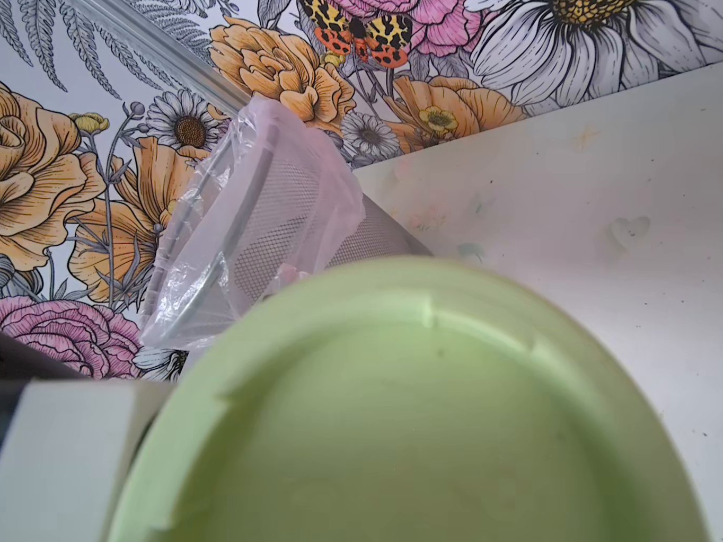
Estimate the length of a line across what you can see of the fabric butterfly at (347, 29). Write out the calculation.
Actual size ≈ 13.7 cm
Edges: (313, 21), (408, 45)
Apparent size = √((408 − 313)² + (45 − 21)²) = 98 px
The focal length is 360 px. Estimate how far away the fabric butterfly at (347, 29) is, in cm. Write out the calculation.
Distance = focal length × actual size ÷ apparent size = 360 × 13.7 ÷ 98 = 50.3 cm
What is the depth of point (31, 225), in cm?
53.0
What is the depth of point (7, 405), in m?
0.06
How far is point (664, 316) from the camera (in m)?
0.31
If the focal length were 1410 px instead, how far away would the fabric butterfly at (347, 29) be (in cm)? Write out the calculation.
Distance = focal length × actual size ÷ apparent size = 1410 × 13.7 ÷ 98 = 197.1 cm
